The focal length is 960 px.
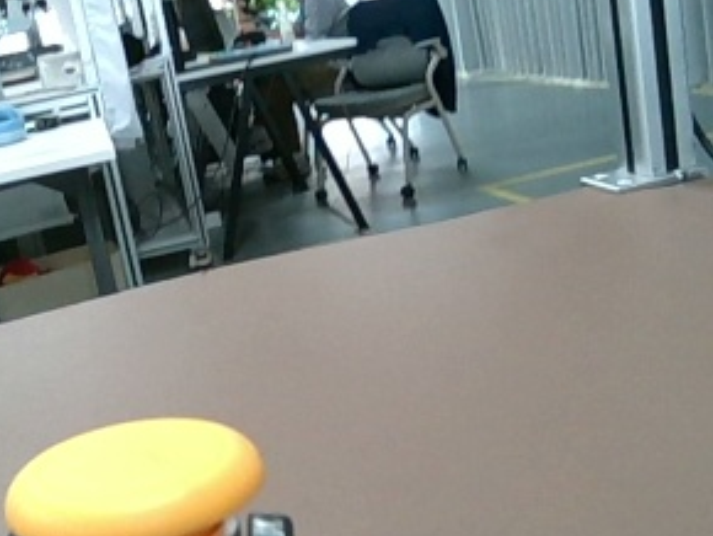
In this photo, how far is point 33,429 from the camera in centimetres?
44.8

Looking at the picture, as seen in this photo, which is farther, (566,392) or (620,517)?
(566,392)

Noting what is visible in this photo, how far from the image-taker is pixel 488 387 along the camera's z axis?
42.6 cm

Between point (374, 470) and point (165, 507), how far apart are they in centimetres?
25.5

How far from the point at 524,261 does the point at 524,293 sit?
54mm

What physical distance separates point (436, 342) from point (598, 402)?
4.02 inches

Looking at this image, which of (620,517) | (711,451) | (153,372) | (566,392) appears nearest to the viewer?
(620,517)

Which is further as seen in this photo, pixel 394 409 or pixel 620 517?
pixel 394 409

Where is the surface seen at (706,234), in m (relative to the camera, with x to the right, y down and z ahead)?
(0.199, -0.020, 0.582)

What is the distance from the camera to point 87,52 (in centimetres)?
233.9

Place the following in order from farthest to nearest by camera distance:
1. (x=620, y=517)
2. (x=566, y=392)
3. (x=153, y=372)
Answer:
(x=153, y=372) > (x=566, y=392) > (x=620, y=517)

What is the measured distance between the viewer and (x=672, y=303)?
48.7 centimetres

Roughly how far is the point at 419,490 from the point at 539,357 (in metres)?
0.12

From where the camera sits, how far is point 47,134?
2138 millimetres

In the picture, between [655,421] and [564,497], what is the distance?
2.49 inches

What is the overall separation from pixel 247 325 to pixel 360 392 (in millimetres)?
126

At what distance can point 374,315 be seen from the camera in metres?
0.53

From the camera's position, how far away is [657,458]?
35.3 cm

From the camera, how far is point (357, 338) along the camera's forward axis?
50.5 cm

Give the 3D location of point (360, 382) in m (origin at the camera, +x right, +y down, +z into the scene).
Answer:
(0.001, 0.053, 0.449)

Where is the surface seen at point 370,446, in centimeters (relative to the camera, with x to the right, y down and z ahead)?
(0.4, 7.1, 38.9)

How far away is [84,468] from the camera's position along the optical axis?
0.430ft
